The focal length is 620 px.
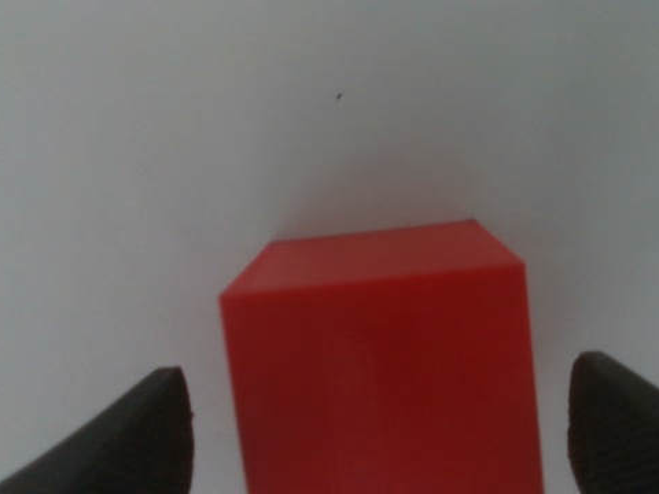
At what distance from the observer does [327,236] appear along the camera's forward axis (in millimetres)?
157

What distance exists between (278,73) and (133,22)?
3.6cm

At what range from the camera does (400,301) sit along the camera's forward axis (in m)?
0.105

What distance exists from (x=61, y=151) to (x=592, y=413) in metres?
0.136

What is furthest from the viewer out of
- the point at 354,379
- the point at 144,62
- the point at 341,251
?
the point at 144,62

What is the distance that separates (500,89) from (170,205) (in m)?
0.087

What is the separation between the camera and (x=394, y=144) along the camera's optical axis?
153 millimetres

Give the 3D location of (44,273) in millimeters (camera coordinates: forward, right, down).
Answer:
(165, -73, 7)

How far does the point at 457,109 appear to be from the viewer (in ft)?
0.494

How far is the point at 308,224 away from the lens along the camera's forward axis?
158 millimetres

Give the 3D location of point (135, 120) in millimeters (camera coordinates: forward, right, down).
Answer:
(158, -48, -31)

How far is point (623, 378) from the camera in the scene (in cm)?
9.8

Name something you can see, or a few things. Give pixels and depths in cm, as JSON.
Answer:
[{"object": "red cube", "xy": [380, 362], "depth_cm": 10.6}]

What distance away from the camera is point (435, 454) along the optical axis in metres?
0.108

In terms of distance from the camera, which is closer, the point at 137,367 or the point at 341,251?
the point at 341,251

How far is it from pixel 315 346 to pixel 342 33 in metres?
0.082

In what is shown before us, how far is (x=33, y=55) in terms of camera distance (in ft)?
0.517
